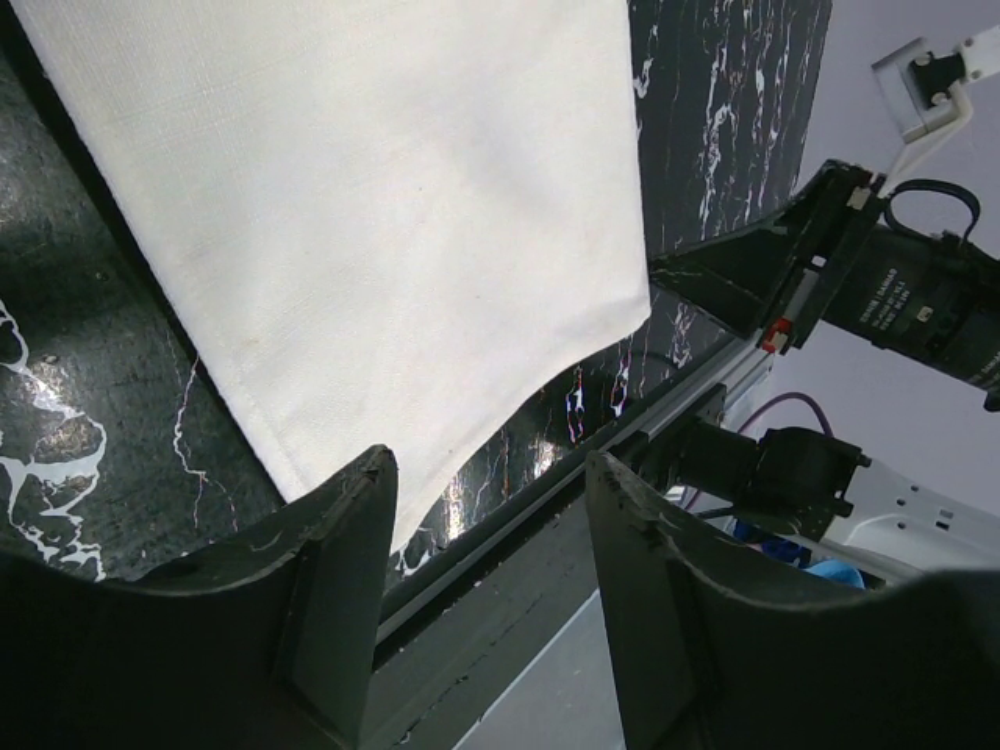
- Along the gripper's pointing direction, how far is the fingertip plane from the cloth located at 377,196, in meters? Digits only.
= 0.116
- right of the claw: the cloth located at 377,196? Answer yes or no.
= No
